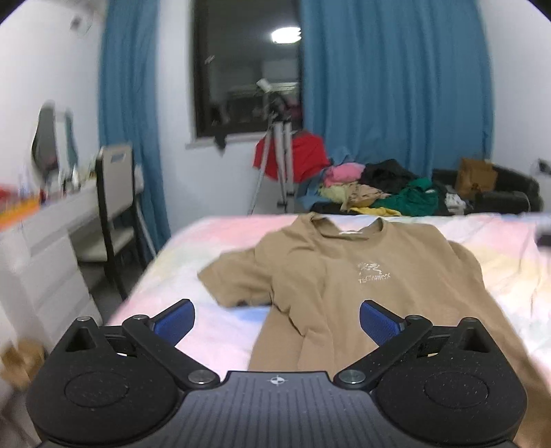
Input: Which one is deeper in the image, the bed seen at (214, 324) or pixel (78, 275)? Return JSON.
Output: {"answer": "pixel (78, 275)"}
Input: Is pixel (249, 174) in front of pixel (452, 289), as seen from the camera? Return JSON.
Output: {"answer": false}
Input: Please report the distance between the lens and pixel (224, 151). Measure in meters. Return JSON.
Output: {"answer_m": 1.67}
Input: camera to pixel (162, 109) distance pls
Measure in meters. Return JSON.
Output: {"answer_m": 1.55}
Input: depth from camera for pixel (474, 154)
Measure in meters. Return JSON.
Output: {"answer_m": 1.47}
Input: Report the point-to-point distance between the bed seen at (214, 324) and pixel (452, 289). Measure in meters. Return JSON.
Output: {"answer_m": 0.42}
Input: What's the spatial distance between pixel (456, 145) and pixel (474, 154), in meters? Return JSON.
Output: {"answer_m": 0.21}
